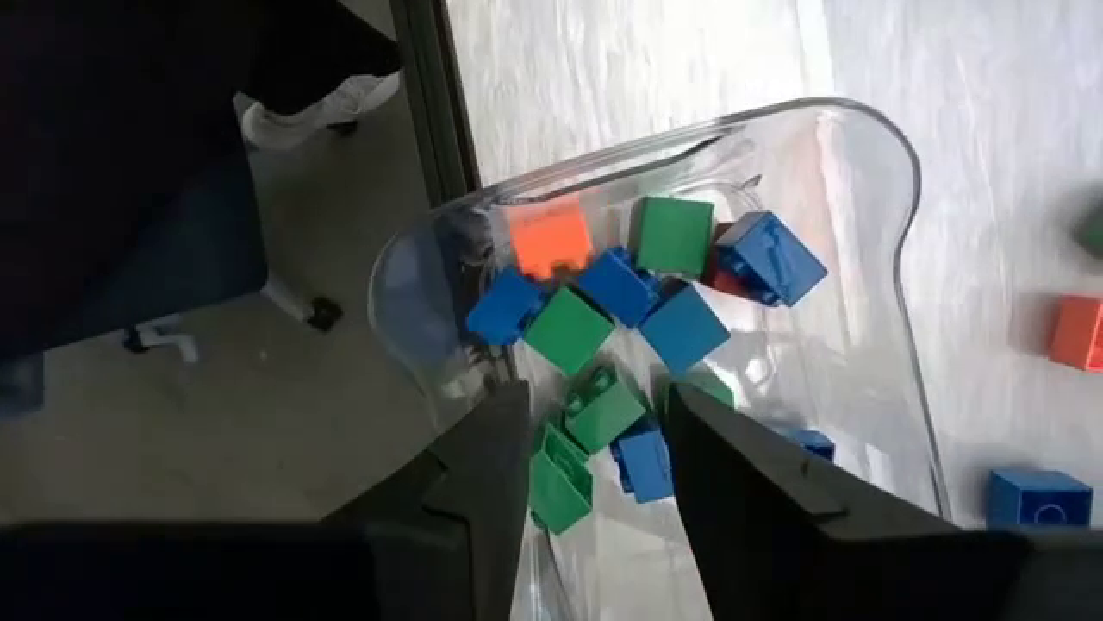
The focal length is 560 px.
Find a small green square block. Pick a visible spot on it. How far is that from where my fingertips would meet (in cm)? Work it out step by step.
Where the fingertips would meet: at (606, 405), depth ≈ 10.9 cm
Small green square block: at (604, 411), depth ≈ 23.8 cm
Forward = object depth - fingertip depth = 23.8 - 10.9 = 12.9 cm
Right of the fingertips ≈ 1.2 cm
Down from the fingertips ≈ 2.5 cm
Distance = sqrt(forward^2 + right^2 + down^2) = sqrt(12.9^2 + 1.2^2 + 2.5^2) = 13.2 cm
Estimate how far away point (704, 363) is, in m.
0.272
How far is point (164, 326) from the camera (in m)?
0.824
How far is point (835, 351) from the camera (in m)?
0.268
